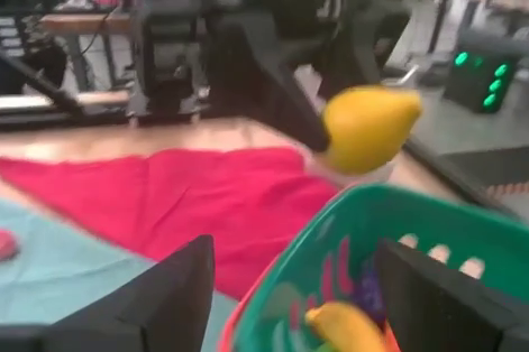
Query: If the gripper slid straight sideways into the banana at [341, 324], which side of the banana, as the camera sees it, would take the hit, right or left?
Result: left
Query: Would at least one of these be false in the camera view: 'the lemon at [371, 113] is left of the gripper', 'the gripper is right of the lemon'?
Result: yes
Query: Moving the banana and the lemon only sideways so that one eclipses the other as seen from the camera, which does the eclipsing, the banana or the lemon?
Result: the lemon
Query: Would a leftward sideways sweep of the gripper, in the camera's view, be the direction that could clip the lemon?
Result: no
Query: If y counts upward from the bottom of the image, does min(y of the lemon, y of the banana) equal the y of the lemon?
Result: no
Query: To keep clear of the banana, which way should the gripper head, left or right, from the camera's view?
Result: left
